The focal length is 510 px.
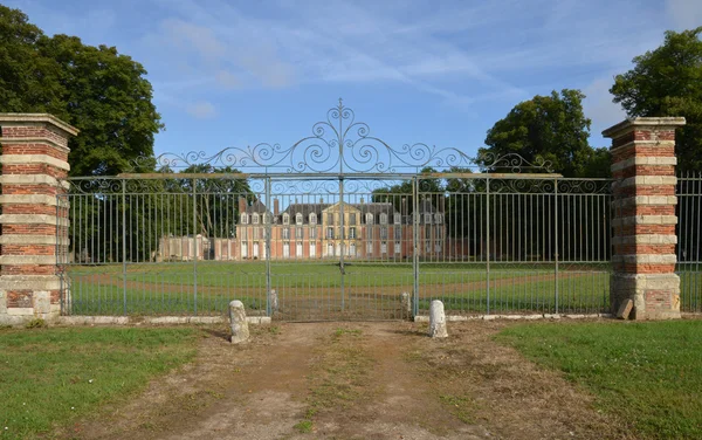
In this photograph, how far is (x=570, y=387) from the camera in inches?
261

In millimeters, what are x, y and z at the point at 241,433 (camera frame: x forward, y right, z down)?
(5500, -1175, 2293)

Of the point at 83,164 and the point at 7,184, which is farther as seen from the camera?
the point at 83,164

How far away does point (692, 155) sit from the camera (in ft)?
82.2

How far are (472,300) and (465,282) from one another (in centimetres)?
762

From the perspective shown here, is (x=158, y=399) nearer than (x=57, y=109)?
Yes

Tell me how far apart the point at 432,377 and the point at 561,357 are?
2.03m

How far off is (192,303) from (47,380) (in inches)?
291

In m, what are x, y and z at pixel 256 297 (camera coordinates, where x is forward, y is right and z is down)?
(16.08, -2.96, 2.44)

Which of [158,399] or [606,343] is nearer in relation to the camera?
[158,399]

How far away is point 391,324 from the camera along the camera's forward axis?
1134cm

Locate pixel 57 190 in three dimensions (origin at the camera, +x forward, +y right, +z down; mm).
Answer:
(11328, -6483, -660)

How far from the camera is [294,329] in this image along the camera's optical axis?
11.0 meters

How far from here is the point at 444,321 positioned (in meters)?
9.90

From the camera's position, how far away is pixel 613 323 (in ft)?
34.3

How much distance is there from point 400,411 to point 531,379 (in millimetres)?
2102

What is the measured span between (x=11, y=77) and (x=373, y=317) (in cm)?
2106

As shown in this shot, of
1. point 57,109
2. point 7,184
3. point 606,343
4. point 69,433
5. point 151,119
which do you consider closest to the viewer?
point 69,433

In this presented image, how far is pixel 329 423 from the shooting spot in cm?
576

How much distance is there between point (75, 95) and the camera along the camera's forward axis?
2789 cm

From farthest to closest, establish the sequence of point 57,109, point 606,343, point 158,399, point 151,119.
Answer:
point 151,119
point 57,109
point 606,343
point 158,399

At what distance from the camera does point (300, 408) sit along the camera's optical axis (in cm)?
625

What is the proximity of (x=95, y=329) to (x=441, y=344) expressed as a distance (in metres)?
6.95
